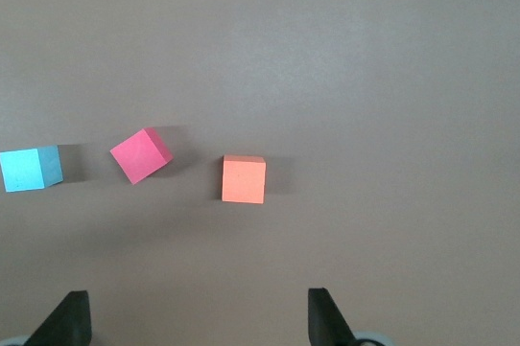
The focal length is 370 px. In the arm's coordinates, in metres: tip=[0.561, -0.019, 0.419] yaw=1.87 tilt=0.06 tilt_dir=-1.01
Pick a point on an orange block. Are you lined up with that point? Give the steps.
Orange block: at (243, 172)
Spot straight below the gripper: (228, 168)
Gap right in the picture ~ 0.021 m
Gap up in the picture ~ -0.004 m
Picture right, in the arm's axes = (cos(yaw), sin(yaw)) = (cos(1.87), sin(1.87)) = (-0.295, 0.956)
Picture up, in the arm's axes = (-sin(yaw), cos(yaw)) = (-0.956, -0.295)
Move = gap right * picture right + gap up * picture up = 0.021 * (-0.295, 0.956) + (-0.004) * (-0.956, -0.295) = (-0.002, 0.021) m
New position = tip + move = (0.561, -0.019) + (-0.002, 0.021) = (0.559, 0.002) m
Distance to move = sqrt((-0.002)**2 + 0.021**2) = 0.021 m
Lined up (within 0.02 m)? 0.021 >= 0.02, so no
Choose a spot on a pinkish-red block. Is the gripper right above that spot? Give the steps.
Pinkish-red block: at (142, 153)
Spot straight below the gripper: (228, 168)
Gap right in the picture ~ -0.121 m
Gap up in the picture ~ 0.022 m
Picture right, in the arm's axes = (cos(yaw), sin(yaw)) = (cos(1.87), sin(1.87)) = (-0.295, 0.956)
Picture up, in the arm's axes = (-sin(yaw), cos(yaw)) = (-0.956, -0.295)
Move = gap right * picture right + gap up * picture up = -0.121 * (-0.295, 0.956) + 0.022 * (-0.956, -0.295) = (0.015, -0.122) m
New position = tip + move = (0.561, -0.019) + (0.015, -0.122) = (0.576, -0.141) m
Distance to move = sqrt(0.015**2 + (-0.122)**2) = 0.123 m
Lined up (within 0.02 m)? 0.123 >= 0.02, so no
